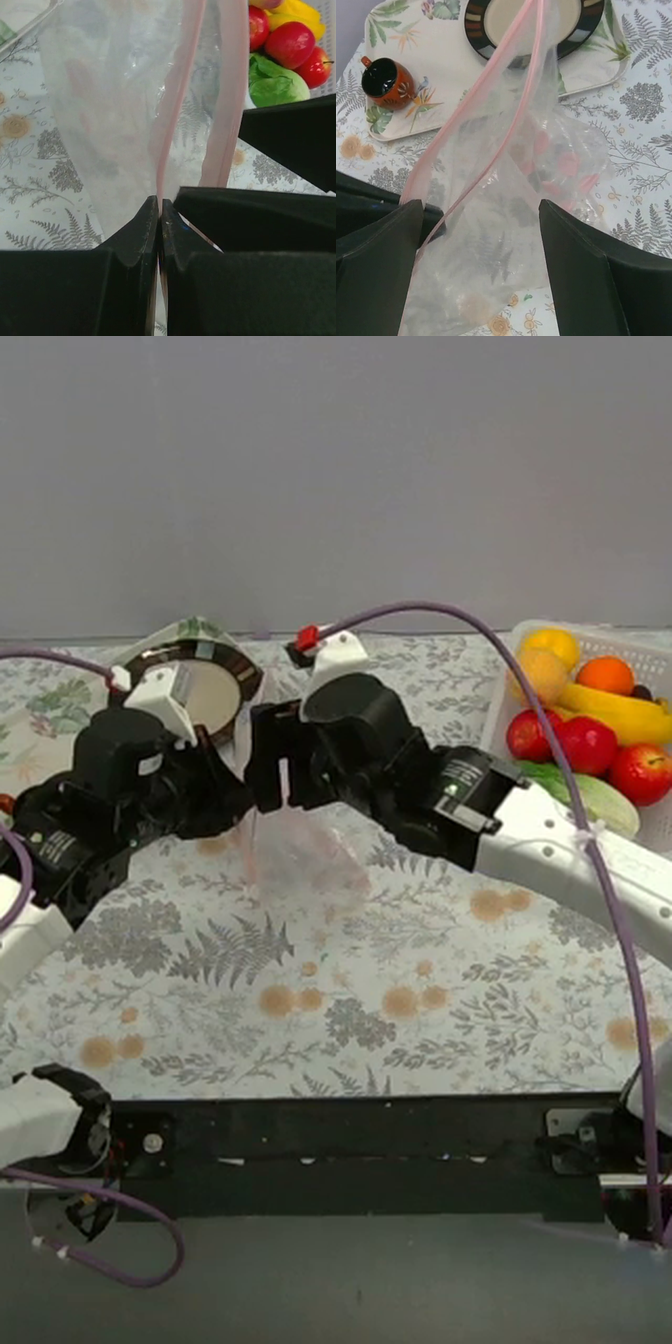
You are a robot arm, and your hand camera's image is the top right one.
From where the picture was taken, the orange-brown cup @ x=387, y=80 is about 0.484 metres away.
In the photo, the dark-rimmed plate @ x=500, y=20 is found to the right of the gripper.
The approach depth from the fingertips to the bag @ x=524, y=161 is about 0.199 metres.
